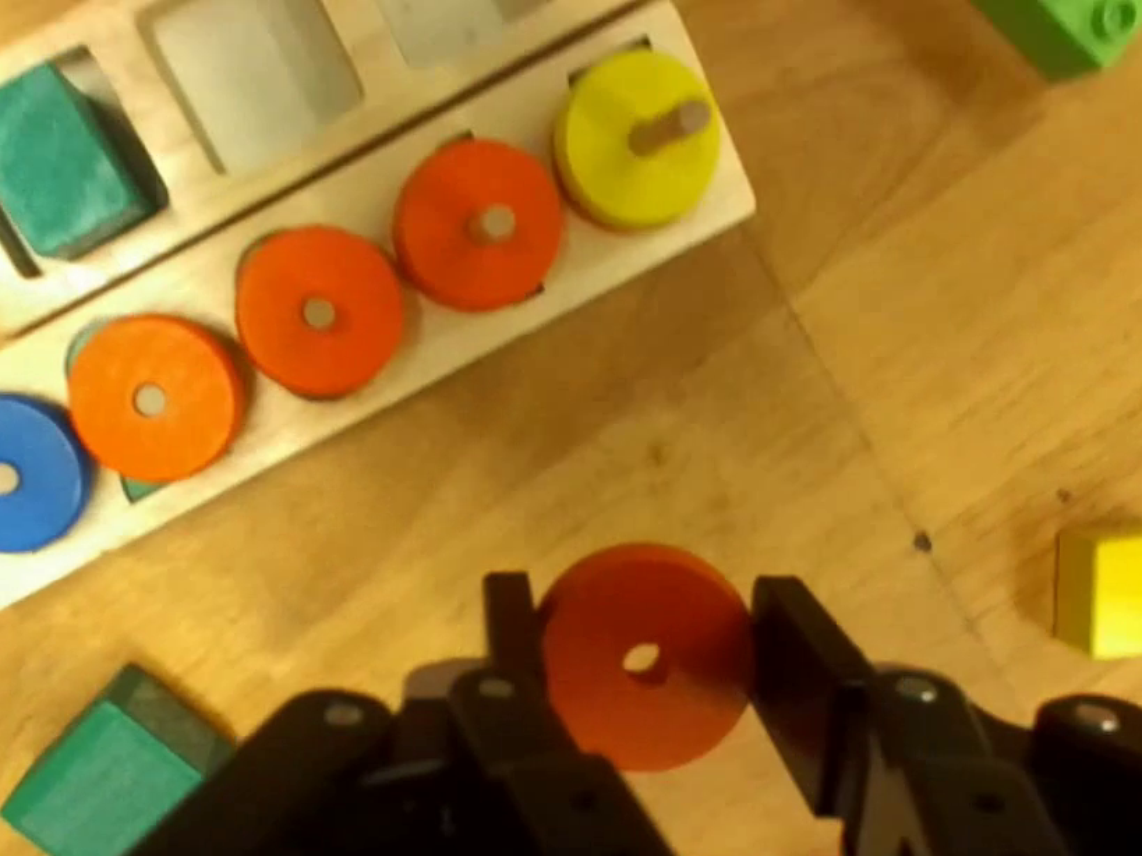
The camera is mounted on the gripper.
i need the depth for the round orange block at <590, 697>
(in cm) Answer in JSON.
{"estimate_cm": 16.4}

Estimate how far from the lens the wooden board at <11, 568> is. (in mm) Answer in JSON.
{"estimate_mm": 244}

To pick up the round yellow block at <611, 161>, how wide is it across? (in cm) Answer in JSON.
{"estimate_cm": 3.7}

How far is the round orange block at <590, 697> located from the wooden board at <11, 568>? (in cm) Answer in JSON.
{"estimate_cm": 15.2}

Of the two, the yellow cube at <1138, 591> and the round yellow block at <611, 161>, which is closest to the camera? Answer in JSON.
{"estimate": "round yellow block"}

